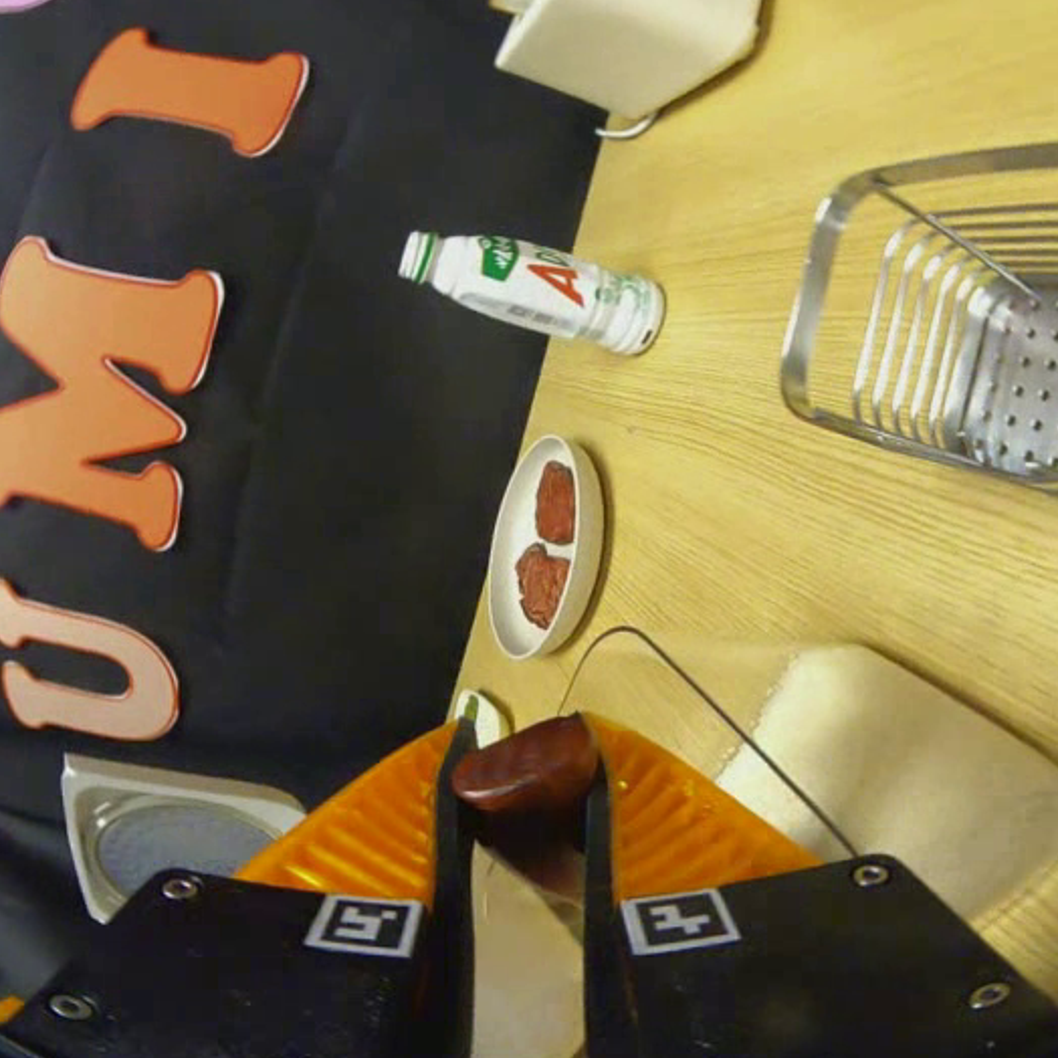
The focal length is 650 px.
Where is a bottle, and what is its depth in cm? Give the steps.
Position in the image: (513, 279)
Endpoints: (405, 250), (659, 324)
Span in the image = sqrt((659 - 405)**2 + (324 - 250)**2) = 265 px
True span ~ 17.4 cm
Depth = focal length * true span / span in the image = 650 * 17.4 / 265 = 42.7 cm
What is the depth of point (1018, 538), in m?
0.16
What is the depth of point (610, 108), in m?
0.48
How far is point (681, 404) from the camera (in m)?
0.39
